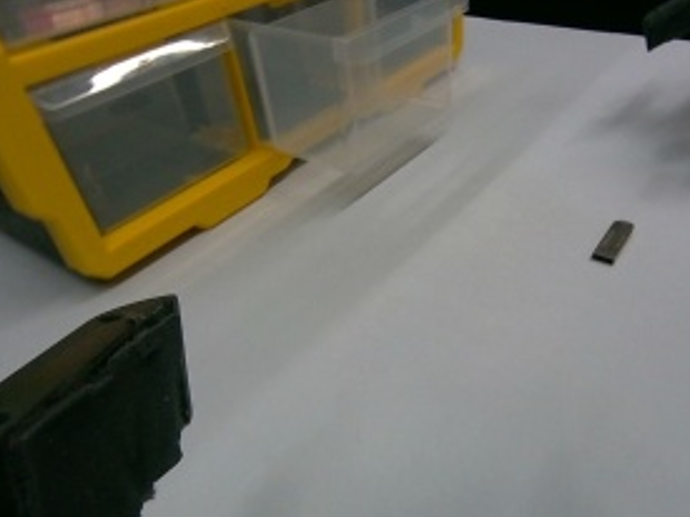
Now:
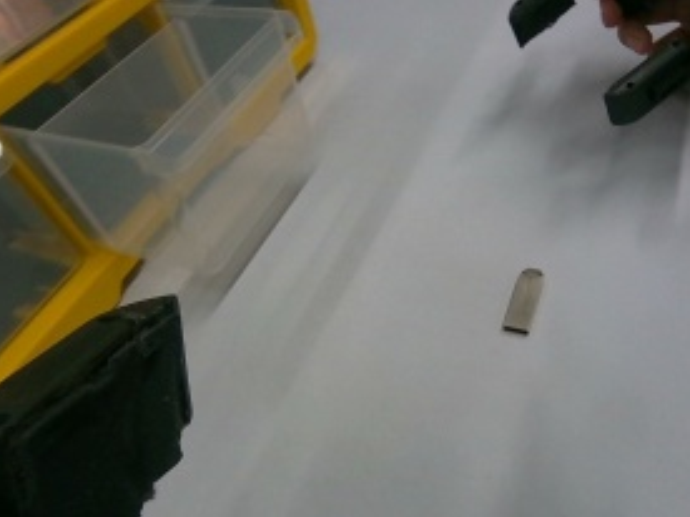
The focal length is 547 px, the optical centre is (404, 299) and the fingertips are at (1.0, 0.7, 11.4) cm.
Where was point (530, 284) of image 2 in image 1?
[621, 229]
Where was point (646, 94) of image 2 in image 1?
out of view
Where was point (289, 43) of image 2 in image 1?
[457, 8]
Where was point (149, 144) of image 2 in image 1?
[347, 36]
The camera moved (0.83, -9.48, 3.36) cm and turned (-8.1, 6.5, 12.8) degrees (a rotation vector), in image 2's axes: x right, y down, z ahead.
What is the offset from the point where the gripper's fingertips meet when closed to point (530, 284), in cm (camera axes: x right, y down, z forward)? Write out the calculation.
Match in image 1: (621, 229)
Lens distortion: small
Corrected for the turn = (621, 229) rotated by (8.1, -6.5, -12.8) degrees = (529, 113)
Shift in y = 113 − 284 = -171 px
Pixels from centre = 113 − 299 = -186 px
Depth = (focal length × move down − pixels from centre × move ahead) / shift = (547 × (-9.48) − (-186) × 3.36) / (-171) = (-5185.56 − (-624.96)) / (-171) = -4560.6 / (-171) = 26.7 cm
Right of the camera = (x − centre x) × depth / focal length = (530 − 404) × 26.7 / 547 = 6.2 cm
Down from the camera = (y − centre y) × depth / focal length = (284 − 299) × 26.7 / 547 = -0.7 cm
From the fingertips = (right, down, depth) − fingertips = (6.2, -0.7, 26.7) − (1.0, 0.7, 11.4) = (5.2, -1.4, 15.3) cm
Between the fingers? no
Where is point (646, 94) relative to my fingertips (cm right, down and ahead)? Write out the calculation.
Match in image 1: out of view, so can't triangulate
Depth ≈ 25.2 cm
Right of the camera = (x − centre x) × depth / focal length = (646 − 404) × 25.2 / 547 = 11.1 cm
Down from the camera = (y − centre y) × depth / focal length = (94 − 299) × 25.2 / 547 = -9.4 cm
From the fingertips = (right, down, depth) − fingertips = (11.1, -9.4, 25.2) − (1.0, 0.7, 11.4) = (10.1, -10.1, 13.8) cm
Between the fingers? no
